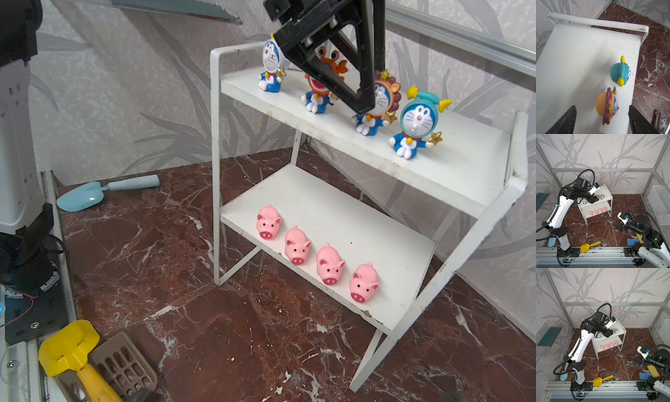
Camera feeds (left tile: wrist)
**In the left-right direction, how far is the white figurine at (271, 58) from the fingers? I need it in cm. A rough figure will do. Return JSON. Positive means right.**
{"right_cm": -2}

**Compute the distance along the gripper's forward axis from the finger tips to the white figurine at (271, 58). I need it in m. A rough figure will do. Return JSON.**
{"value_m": 0.26}

